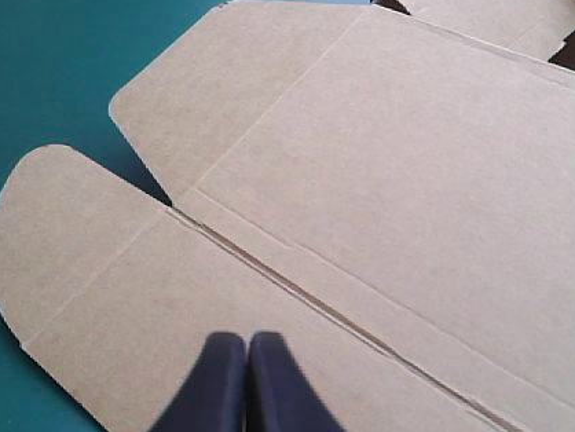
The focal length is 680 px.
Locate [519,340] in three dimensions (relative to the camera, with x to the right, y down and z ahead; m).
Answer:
(0.093, 0.050, 0.286)

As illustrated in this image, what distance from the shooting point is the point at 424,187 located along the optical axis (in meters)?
0.34

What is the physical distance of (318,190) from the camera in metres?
0.34

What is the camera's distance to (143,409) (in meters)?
0.29

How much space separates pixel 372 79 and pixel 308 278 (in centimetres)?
13.2

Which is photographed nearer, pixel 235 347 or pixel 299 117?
pixel 235 347

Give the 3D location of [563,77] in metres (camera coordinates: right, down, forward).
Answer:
(0.143, -0.072, 0.368)

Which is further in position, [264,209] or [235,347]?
[264,209]

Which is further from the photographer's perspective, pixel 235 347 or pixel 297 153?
pixel 297 153

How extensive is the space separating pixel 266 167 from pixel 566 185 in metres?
0.14

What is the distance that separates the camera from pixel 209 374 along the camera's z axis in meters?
0.10

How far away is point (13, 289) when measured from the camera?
0.34 meters

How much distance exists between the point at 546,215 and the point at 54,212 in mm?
248

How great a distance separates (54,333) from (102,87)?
0.25m

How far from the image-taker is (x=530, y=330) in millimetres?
288

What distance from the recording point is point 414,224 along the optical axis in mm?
324

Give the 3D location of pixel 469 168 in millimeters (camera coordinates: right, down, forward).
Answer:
(89, -23, 340)

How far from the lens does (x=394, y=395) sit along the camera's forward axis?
27.6 centimetres

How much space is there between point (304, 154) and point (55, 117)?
210mm

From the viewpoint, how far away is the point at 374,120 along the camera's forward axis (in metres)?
0.37

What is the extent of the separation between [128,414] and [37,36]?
39.0 cm
